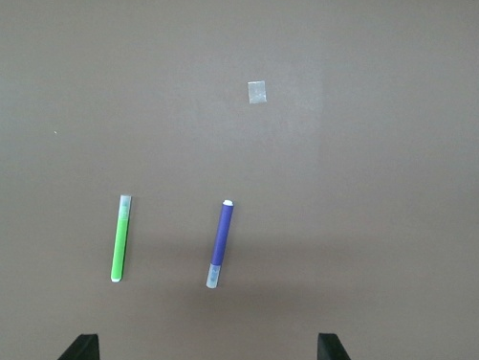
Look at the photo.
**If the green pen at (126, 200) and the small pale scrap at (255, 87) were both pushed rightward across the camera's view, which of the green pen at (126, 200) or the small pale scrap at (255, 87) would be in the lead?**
The small pale scrap

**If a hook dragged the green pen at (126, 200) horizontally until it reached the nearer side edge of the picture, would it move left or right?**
Left

